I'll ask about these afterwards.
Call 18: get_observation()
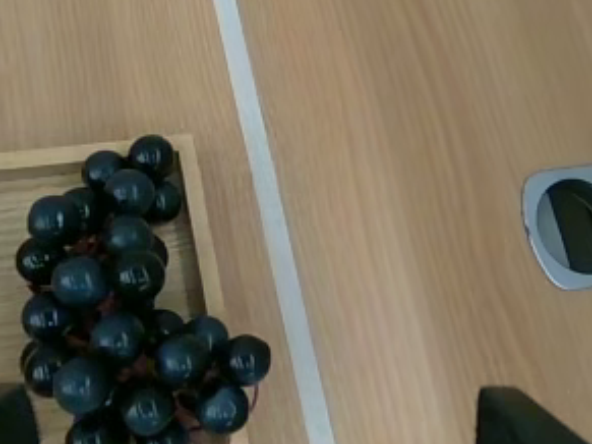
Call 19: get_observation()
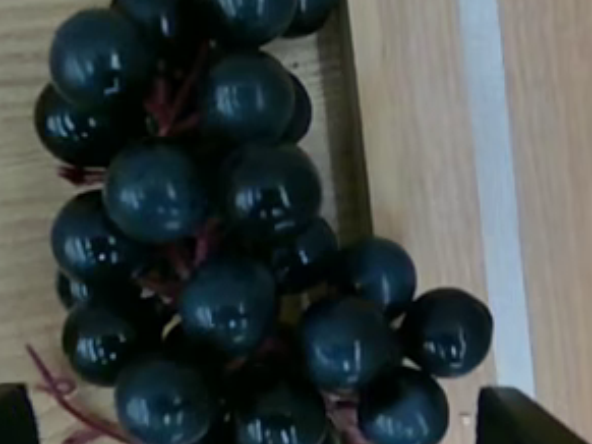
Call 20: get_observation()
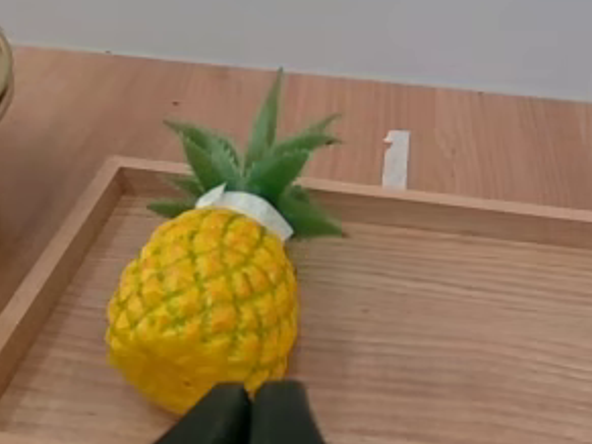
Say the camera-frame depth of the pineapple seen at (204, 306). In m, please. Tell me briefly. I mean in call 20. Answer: Approximately 0.231 m.
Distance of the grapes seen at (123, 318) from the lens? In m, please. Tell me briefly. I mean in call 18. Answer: 0.310 m, roughly.
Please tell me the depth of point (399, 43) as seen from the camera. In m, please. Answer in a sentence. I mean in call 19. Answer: Point (399, 43) sits about 0.220 m away.
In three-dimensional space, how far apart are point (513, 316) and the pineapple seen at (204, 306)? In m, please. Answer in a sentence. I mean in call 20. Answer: My estimate is 0.137 m.
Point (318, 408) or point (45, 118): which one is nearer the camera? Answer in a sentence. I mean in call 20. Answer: The closer one is point (318, 408).
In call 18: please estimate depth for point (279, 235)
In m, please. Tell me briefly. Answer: Depth: 0.398 m.
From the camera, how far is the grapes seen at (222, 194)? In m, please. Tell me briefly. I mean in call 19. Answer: Around 0.156 m.
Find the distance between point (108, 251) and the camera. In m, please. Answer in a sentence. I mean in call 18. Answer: That's 0.326 m.
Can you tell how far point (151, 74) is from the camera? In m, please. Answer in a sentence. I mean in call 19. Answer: The camera is 0.161 m from point (151, 74).
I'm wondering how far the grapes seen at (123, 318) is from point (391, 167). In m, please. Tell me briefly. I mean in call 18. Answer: Around 0.175 m.
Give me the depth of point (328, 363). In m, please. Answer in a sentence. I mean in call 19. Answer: I'd say 0.165 m.
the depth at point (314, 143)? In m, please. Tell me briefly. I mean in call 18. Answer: 0.417 m or so.
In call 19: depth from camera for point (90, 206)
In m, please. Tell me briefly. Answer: 0.169 m or so.
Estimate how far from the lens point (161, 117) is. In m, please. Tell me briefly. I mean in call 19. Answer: Looks like 0.170 m.
